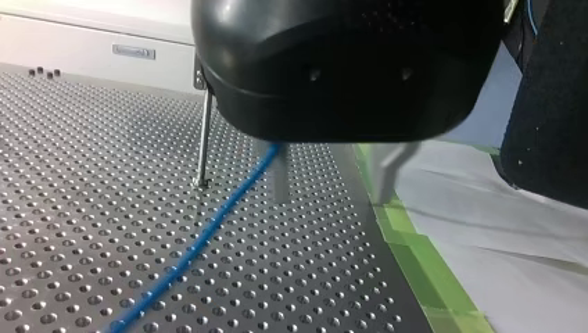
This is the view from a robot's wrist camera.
Question: Farther one, the spot at pixel (28, 115) or the spot at pixel (57, 260)? Tell me briefly.
Answer: That would be the spot at pixel (28, 115).

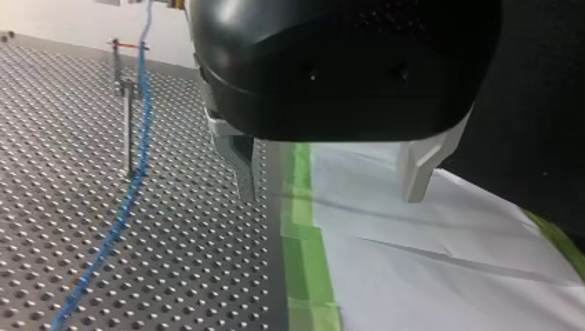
Question: Farther one, the spot at pixel (496, 153) or the spot at pixel (11, 228)? Tell me briefly.
Answer: That would be the spot at pixel (496, 153).

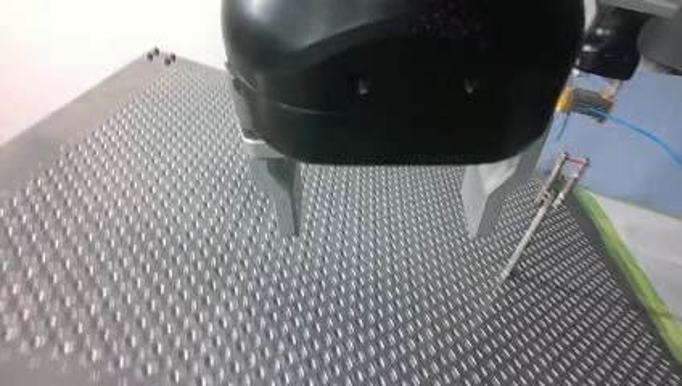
Question: Farther one, the spot at pixel (296, 356) or the spot at pixel (365, 267)? Tell me briefly.
Answer: That would be the spot at pixel (365, 267).

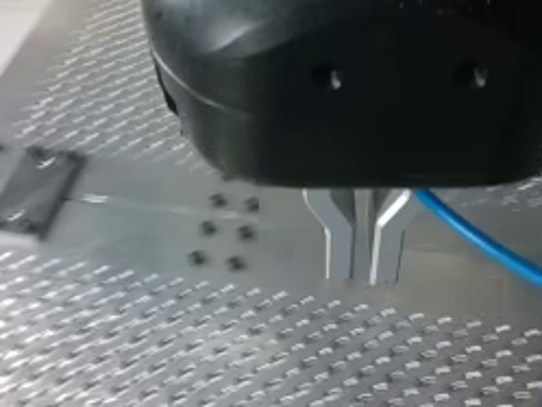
Question: Farther one, the spot at pixel (199, 201) or the spot at pixel (392, 299)? Tell me briefly.
Answer: That would be the spot at pixel (199, 201).

